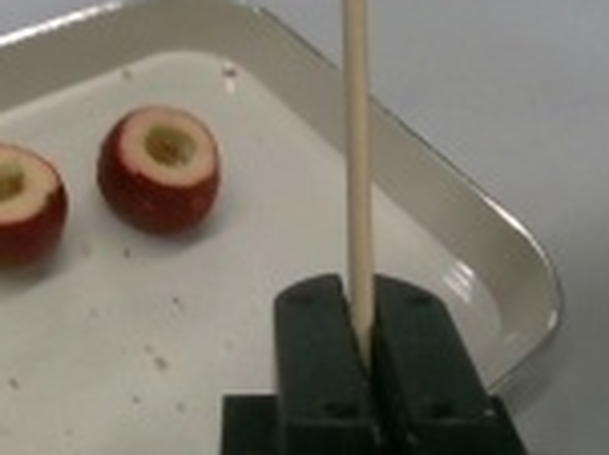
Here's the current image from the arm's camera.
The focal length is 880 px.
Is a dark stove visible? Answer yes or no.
No
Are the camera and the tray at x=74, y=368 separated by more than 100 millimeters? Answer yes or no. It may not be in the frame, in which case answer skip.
Yes
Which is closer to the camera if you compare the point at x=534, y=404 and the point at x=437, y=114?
The point at x=534, y=404
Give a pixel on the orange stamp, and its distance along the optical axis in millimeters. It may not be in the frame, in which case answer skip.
skip
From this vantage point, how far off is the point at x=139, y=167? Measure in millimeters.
206 millimeters
